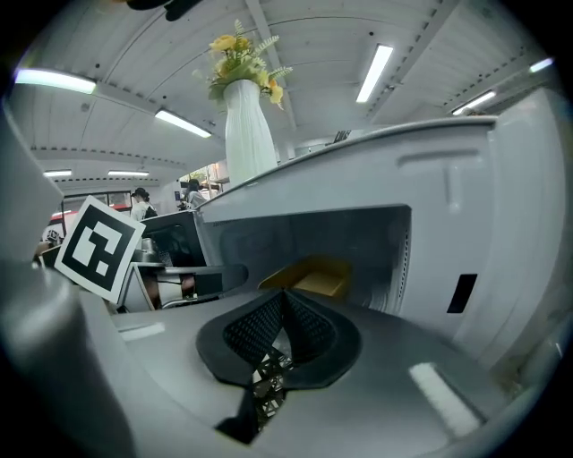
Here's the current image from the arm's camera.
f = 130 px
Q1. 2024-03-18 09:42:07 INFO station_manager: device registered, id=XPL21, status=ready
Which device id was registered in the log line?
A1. The registered device id is XPL21.

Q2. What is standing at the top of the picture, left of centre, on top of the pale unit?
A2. A white vase of flowers

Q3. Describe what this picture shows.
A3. A wide-angle view from a gripper shows its black fingers in front of a pale unit with an open compartment holding a yellow object, with a vase of flowers on top and people in the room behind.

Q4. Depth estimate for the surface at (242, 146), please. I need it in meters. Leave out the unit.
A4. 0.20

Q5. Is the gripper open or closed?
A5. The gripper looks closed, with its fingertips together.

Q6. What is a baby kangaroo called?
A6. A joey

